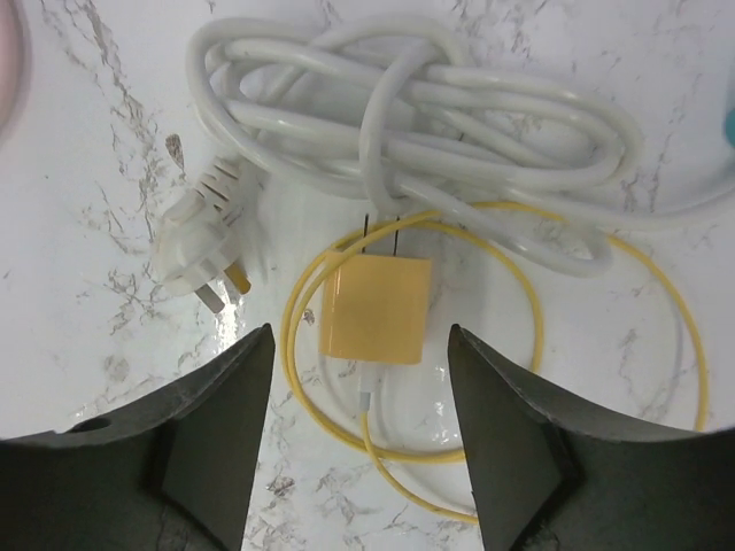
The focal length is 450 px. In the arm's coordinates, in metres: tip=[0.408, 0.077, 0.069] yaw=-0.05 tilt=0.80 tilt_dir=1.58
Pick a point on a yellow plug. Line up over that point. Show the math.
Yellow plug: at (374, 308)
Where the gripper would land: (364, 326)
Error right in the picture ≈ 0.004 m
Error up in the picture ≈ 0.007 m
Picture right, in the arm's axes = (cos(yaw), sin(yaw)) = (cos(-0.05), sin(-0.05)) = (0.999, -0.050)
Picture up, in the arm's axes = (-sin(yaw), cos(yaw)) = (0.050, 0.999)
Move = error right · picture right + error up · picture up = 0.004 · (0.999, -0.050) + 0.007 · (0.050, 0.999) = (0.004, 0.007) m
Target = tip + move = (0.408, 0.077) + (0.004, 0.007) = (0.412, 0.084) m
Distance to move = √(0.004² + 0.007²) = 0.008 m
Lined up already (within 0.02 m)? 0.008 < 0.02, so yes
